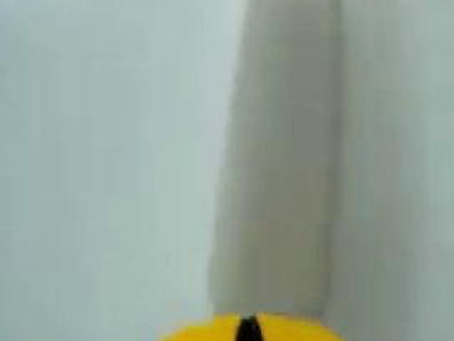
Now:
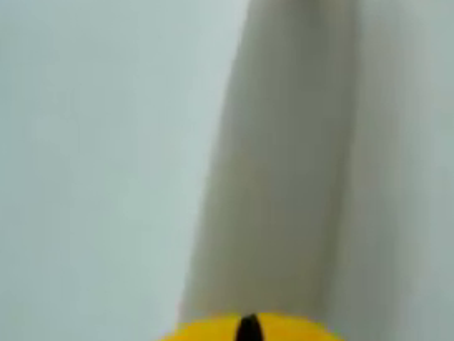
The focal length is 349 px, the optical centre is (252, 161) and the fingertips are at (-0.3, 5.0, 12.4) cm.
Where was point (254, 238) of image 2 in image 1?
[263, 233]
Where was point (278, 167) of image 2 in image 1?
[280, 164]
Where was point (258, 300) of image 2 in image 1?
[270, 291]
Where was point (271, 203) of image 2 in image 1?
[276, 199]
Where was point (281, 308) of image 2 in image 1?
[291, 304]
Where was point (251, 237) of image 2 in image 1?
[260, 232]
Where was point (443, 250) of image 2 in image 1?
[434, 235]
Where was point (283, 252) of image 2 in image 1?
[290, 245]
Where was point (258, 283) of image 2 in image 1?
[272, 280]
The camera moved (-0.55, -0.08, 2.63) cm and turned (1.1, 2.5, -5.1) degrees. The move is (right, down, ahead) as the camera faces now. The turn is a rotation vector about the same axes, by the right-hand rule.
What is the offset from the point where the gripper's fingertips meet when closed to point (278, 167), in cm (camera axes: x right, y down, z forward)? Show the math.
In image 1: (280, 164)
Lens distortion: small
With the camera's turn undone = (280, 164) rotated by (-1.1, -2.5, 5.1) degrees = (264, 172)
Shift in x = 264 - 278 = -14 px
Pixels from centre = 264 - 252 = 12 px
Depth = (focal length · move right - pixels from centre · move ahead) / shift = (349 · (-0.55) - 12 · 2.63) / (-14) = (-191.95 - 31.56) / (-14) = -223.51 / (-14) = 16.0 cm
Right of the camera = (x - centre x) · depth / focal length = (278 - 252) · 16.0 / 349 = 1.2 cm
Down from the camera = (y - centre y) · depth / focal length = (167 - 161) · 16.0 / 349 = 0.3 cm
From the fingertips = (right, down, depth) - fingertips = (1.2, 0.3, 16.0) - (-0.3, 5.0, 12.4) = (1.5, -4.7, 3.6) cm
Would the fingertips close on that exact spot? no
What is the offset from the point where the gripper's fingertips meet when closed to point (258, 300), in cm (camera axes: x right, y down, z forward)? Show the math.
In image 1: (270, 291)
Lens distortion: too large to triangulate
Depth by eye ≈ 13.2 cm
Right of the camera ≈ 0.2 cm
Down from the camera ≈ 5.5 cm
From the fingertips = (right, down, depth) - fingertips = (0.2, 5.5, 13.2) - (-0.3, 5.0, 12.4) = (0.5, 0.5, 0.8) cm
Would the fingertips close on that exact spot? maybe
